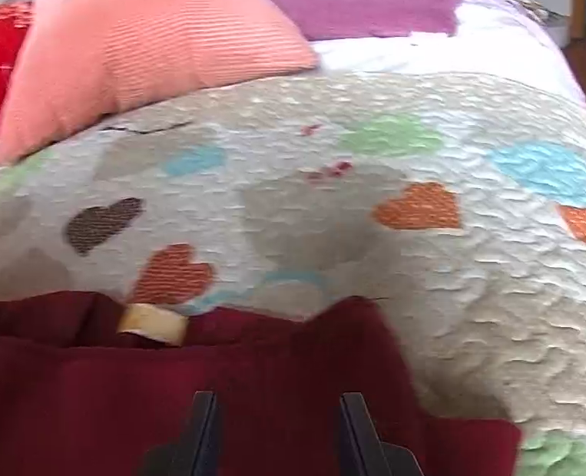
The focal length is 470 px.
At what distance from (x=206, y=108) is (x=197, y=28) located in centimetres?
9.9

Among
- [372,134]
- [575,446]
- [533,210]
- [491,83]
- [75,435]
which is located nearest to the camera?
[575,446]

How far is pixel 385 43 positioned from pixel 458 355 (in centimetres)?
50.2

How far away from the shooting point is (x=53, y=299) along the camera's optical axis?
0.28 meters

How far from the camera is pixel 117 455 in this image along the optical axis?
0.19m

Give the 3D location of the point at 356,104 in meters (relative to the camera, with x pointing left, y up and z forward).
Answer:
(-0.064, 0.134, 0.461)

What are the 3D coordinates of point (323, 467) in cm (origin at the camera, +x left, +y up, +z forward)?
(-1.2, -8.6, 16.5)

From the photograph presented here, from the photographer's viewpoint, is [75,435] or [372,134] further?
[372,134]

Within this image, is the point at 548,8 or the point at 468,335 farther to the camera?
the point at 548,8

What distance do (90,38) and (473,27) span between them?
1.706ft

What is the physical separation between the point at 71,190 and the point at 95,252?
12.6cm

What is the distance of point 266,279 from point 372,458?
0.21 metres

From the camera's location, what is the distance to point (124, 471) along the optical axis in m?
0.18

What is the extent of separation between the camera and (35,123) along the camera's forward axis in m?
0.50

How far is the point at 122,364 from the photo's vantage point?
226mm

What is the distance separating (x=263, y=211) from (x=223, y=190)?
5.0 cm

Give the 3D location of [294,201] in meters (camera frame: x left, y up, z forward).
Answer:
(-0.001, 0.027, 0.352)

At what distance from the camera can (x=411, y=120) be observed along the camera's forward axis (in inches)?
16.39

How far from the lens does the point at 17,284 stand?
34.1cm

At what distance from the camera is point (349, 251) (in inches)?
11.78

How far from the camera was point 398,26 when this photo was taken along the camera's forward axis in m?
0.62

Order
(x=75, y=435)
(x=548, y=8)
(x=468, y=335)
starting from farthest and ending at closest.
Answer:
(x=548, y=8)
(x=468, y=335)
(x=75, y=435)
